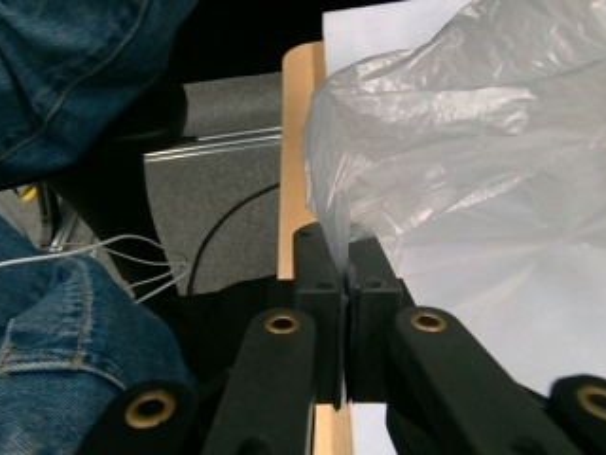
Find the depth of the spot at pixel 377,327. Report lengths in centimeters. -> Somewhere near 8.4 cm.
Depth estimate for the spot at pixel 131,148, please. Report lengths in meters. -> Looks like 0.322 m.
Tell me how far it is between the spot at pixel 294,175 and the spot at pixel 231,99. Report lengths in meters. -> Approximately 1.261 m.
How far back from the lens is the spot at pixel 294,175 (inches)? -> It's 12.1 in away.
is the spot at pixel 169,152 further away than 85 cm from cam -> yes
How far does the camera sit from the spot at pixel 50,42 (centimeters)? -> About 25.5 cm from the camera.
